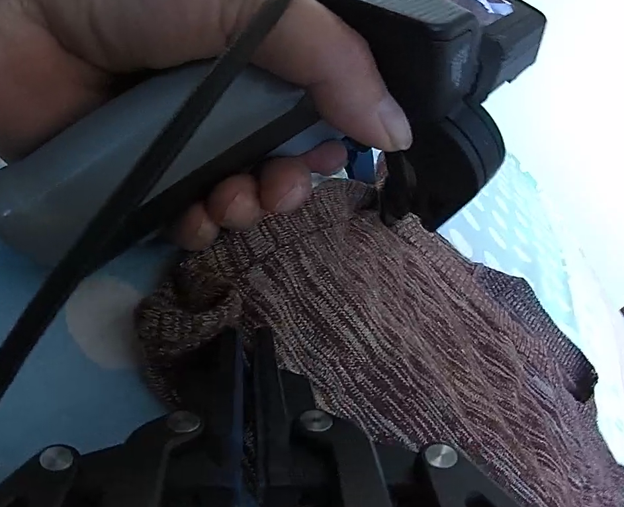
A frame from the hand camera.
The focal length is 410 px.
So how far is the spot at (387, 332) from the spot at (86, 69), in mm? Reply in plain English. The estimated distance from the spot at (86, 69) to the spot at (387, 332) is 147 mm.
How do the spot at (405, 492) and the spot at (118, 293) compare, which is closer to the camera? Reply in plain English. Looking at the spot at (405, 492) and the spot at (118, 293), the camera sits closer to the spot at (405, 492).
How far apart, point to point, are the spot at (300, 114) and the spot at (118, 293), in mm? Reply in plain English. Measured point to point, the spot at (300, 114) and the spot at (118, 293) are 79 mm apart.
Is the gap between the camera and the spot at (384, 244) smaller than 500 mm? yep
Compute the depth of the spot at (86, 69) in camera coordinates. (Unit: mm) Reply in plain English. From the lens, the spot at (86, 69) is about 81 mm away.
